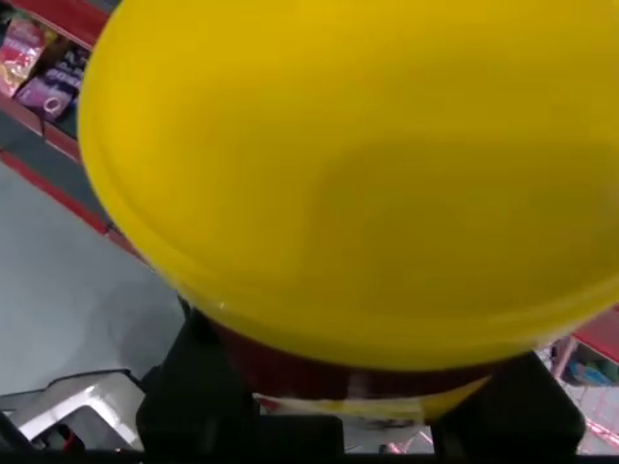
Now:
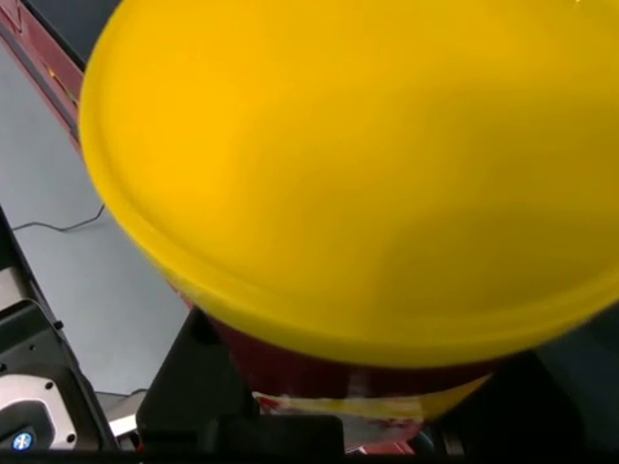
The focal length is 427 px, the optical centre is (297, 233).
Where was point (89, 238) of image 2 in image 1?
out of view
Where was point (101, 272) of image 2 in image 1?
[10, 234]
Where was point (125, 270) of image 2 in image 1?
[38, 227]
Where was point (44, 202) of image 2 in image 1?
out of view
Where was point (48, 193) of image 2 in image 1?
out of view
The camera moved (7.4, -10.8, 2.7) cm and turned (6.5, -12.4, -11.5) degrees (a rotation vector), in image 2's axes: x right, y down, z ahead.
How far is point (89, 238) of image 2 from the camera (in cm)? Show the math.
In image 1: out of view, so can't triangulate
Estimated depth ~ 139.5 cm
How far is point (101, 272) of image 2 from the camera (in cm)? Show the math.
In image 1: (10, 234)
Lens distortion: small
Without the rotation = (10, 234) rotated by (-6.5, 12.4, 11.5) degrees = (129, 237)
Parallax in y = 237 - 272 = -35 px
Pixels from centre = 237 - 233 = 4 px
Depth = (focal length * move down - pixels from centre * move ahead) / parallax = (427 * (-10.8) - 4 * 2.7) / (-35) = (-4611.6 - 10.8) / (-35) = -4622.4 / (-35) = 132.1 cm
